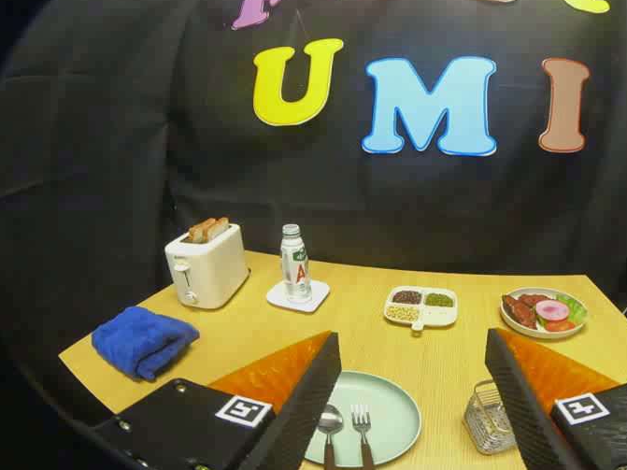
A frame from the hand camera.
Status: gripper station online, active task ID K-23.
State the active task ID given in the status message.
K-23
What's the length of the vector from the plate at <391, 408> to the spot at <439, 32>? No need to be exact.
Roughly 983 mm.
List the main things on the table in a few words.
Toaster, blue cloth, bottle, coaster, divided tray, plates, food, spoon, fork, wire basket
Find the real distance, not the image one, between the point at <489, 420> and the table at <448, 362>. No need to be exact.
Roughly 225 mm.
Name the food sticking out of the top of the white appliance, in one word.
Bread
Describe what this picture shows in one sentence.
A gripper with two fingers reaches over a light wooden table set with various food and kitchen items, in front of a black backdrop with colourful letters.
Say whether the table at <448, 362> is located less than 200 mm from the camera that shot this.
No.
farther from camera: the point at <489, 420> or the plate at <391, 408>?
The plate.
